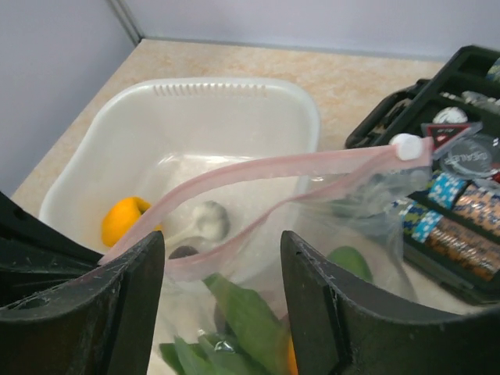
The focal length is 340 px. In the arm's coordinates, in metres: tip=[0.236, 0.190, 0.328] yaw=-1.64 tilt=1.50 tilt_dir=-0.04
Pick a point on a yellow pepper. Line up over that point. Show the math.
Yellow pepper: at (130, 207)
Where the gripper would land: (306, 358)
Error right in the image ~ -0.225 m
Error up in the image ~ 0.202 m
Image right, in the arm's axes = (cos(yaw), sin(yaw)) = (cos(-1.64), sin(-1.64)) = (-0.069, -0.998)
Image up, in the arm's axes = (-sin(yaw), cos(yaw)) = (0.998, -0.069)
Move = error right * image right + error up * image up = -0.225 * (-0.069, -0.998) + 0.202 * (0.998, -0.069) = (0.217, 0.211) m
Target = tip + move = (0.236, 0.190) + (0.217, 0.211) = (0.453, 0.401) m
Distance to move = sqrt(0.217**2 + 0.211**2) = 0.303 m
Lined up before moving (within 0.02 m)? 0.303 >= 0.02, so no
